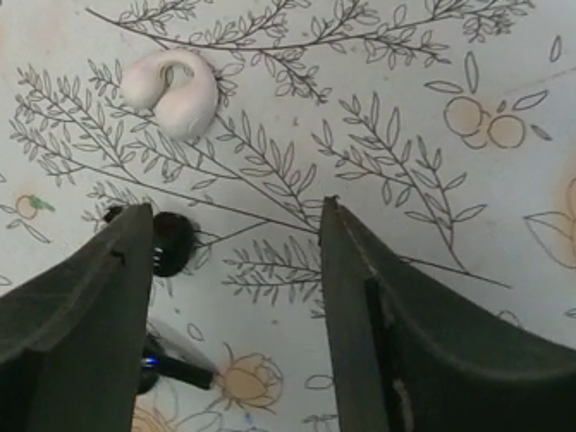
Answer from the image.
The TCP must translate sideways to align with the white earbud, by 15 millimetres left.
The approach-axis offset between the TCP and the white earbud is 47 millimetres.
